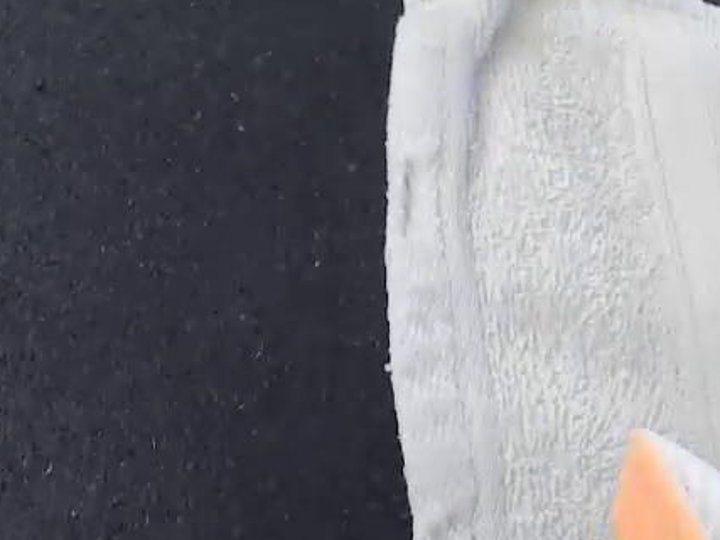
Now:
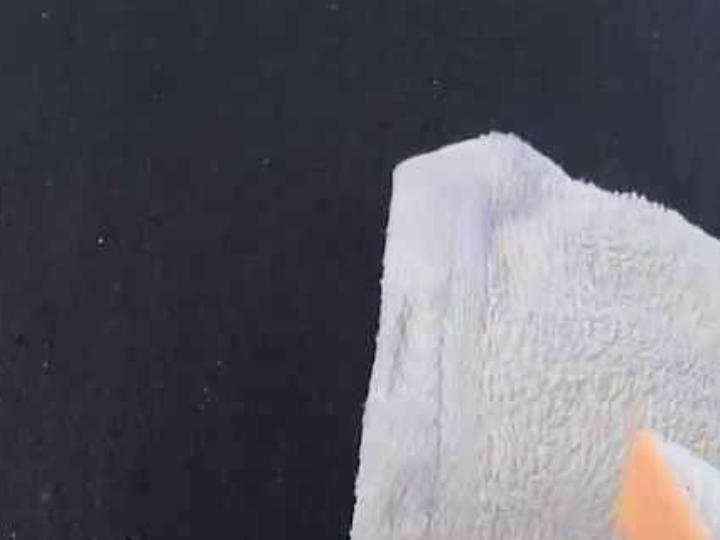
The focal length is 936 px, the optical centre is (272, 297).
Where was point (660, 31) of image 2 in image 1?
out of view
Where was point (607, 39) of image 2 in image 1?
out of view
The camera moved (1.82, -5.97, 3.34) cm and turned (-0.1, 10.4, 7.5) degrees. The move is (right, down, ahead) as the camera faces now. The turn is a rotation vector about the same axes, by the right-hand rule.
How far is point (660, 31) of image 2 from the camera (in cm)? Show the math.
Same point in image 1: out of view, so can't triangulate
Depth by eye ~ 22.6 cm
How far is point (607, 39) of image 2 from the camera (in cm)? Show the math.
Same point in image 1: out of view, so can't triangulate
Depth by eye ~ 22.0 cm
